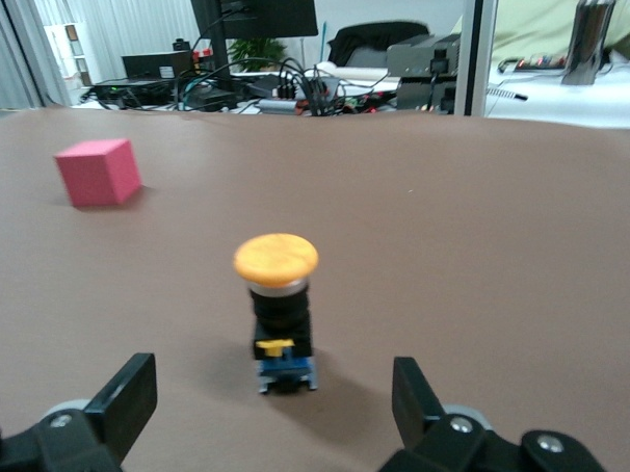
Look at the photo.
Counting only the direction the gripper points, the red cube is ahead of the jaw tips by 10.8 inches.
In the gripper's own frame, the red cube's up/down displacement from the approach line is 3.9 inches up.
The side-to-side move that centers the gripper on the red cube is 8.1 inches left.
